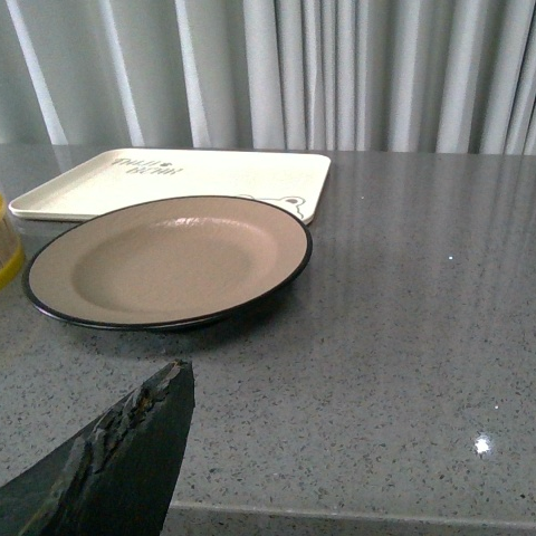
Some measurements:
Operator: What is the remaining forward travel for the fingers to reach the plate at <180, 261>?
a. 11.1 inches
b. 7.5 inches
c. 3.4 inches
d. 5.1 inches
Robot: a. 11.1 inches
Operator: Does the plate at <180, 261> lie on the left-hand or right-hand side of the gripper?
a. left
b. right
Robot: a. left
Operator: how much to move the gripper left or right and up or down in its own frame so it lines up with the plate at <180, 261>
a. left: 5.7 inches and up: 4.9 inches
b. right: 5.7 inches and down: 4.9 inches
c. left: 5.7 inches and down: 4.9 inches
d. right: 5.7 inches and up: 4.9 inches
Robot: c. left: 5.7 inches and down: 4.9 inches
